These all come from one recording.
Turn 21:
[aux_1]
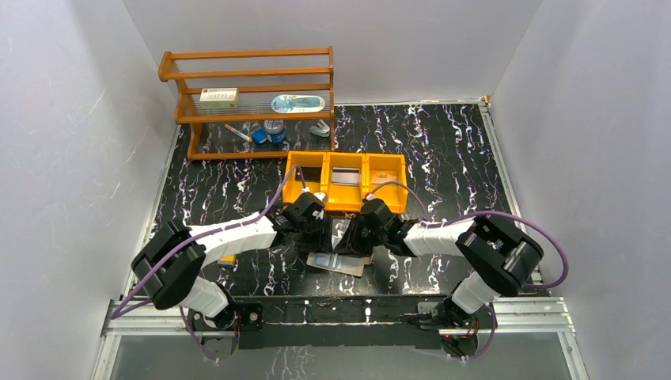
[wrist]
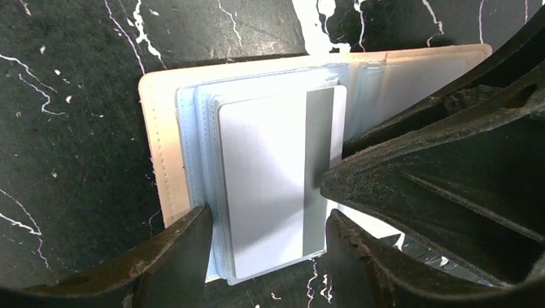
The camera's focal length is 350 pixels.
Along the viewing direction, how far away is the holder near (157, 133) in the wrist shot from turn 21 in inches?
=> 5.2 inches
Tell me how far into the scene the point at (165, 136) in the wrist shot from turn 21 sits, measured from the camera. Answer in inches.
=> 5.3 inches
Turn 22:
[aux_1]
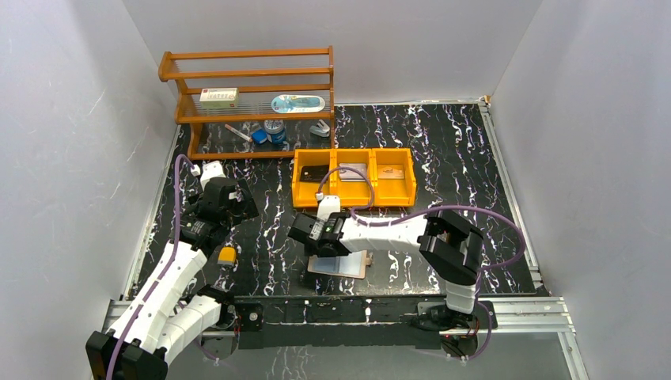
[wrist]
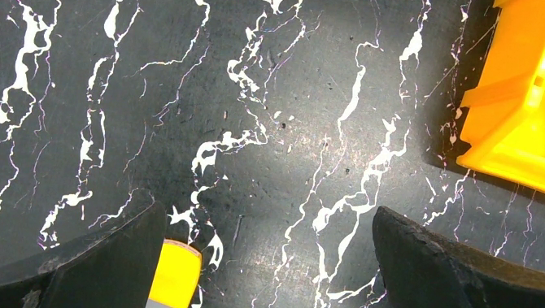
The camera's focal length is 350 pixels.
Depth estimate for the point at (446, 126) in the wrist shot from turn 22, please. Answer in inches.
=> 11.7 inches
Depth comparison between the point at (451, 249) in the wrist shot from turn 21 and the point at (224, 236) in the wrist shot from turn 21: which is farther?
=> the point at (224, 236) in the wrist shot from turn 21
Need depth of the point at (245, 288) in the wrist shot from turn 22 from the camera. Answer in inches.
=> 10.9 inches
